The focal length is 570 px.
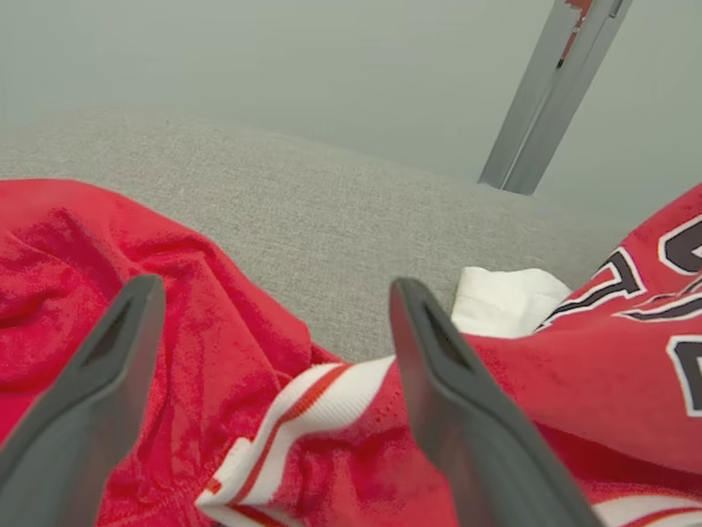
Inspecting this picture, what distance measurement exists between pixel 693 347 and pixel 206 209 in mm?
240

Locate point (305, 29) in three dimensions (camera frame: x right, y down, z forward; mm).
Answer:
(-56, -290, 698)

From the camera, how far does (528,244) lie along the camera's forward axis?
383mm

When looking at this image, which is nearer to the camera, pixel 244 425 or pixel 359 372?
pixel 359 372

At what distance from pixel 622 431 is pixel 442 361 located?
119mm

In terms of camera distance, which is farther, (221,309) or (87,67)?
(87,67)

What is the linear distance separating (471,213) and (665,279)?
155mm

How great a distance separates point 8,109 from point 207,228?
0.680 metres

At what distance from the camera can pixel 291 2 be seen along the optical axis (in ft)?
2.238

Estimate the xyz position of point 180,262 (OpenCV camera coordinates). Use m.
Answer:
(-0.062, 0.000, 0.200)

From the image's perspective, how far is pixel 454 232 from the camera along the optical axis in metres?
0.371

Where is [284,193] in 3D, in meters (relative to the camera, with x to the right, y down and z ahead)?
(-0.043, -0.045, 0.363)

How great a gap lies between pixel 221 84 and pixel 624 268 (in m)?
0.605

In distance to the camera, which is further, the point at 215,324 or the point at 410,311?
the point at 215,324

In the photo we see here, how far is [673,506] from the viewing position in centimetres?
19.1

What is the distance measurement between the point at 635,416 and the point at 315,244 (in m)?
0.183

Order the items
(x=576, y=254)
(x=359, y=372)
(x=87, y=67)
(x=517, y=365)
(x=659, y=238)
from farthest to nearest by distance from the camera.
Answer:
(x=87, y=67) → (x=576, y=254) → (x=659, y=238) → (x=517, y=365) → (x=359, y=372)

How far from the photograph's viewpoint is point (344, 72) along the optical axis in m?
0.722

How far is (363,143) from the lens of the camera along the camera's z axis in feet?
2.524

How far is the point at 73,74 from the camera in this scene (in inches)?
29.52

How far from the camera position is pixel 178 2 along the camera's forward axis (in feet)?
2.265

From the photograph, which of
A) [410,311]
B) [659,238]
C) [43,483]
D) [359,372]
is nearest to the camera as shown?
[43,483]

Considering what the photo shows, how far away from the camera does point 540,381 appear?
0.174 meters
